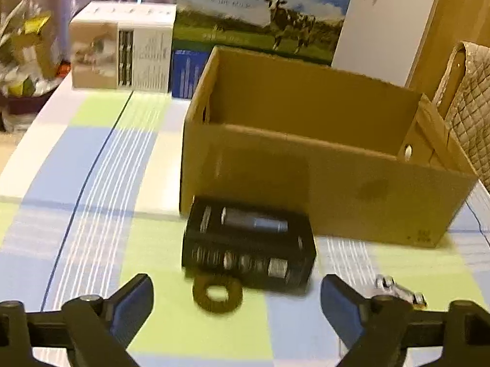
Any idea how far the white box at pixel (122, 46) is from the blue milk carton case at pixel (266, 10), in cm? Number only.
24.6
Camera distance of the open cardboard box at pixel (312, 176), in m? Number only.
0.371
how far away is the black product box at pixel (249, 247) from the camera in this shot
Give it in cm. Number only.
33.8
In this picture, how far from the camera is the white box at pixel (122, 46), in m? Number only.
0.559
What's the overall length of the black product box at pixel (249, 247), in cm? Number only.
12.5
